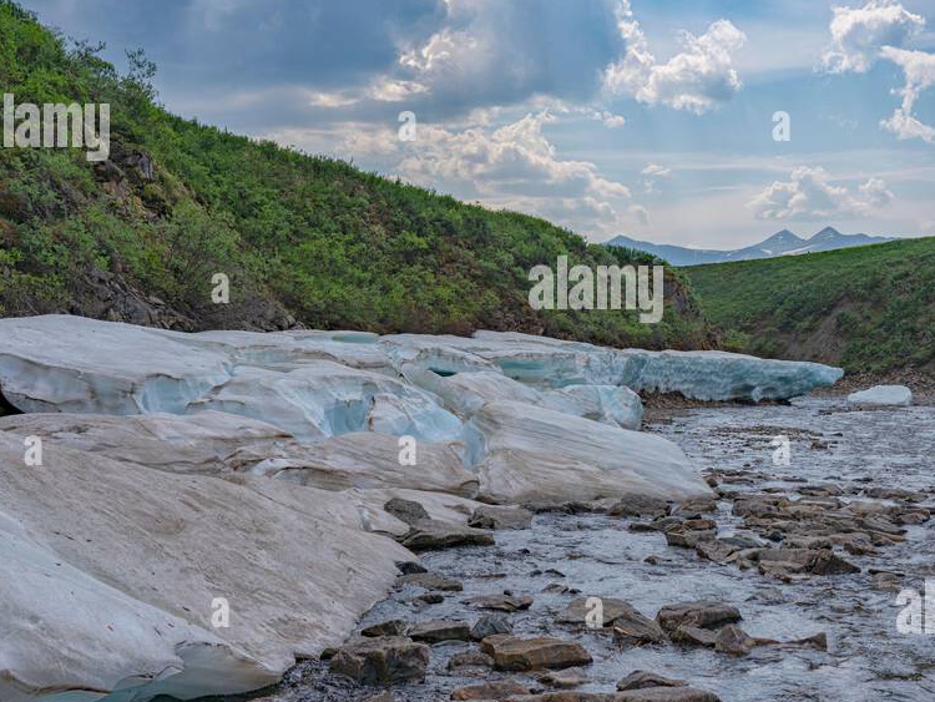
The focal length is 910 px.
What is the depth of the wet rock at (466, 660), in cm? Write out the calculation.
Opposite edges: (445, 667), (492, 667)
True size ≈ 31.6 cm
Size in the image = 492 − 445 = 47 px
Distance from the camera = focal length × true size ÷ size in the image = 910 × 31.6 ÷ 47 = 611.8 cm
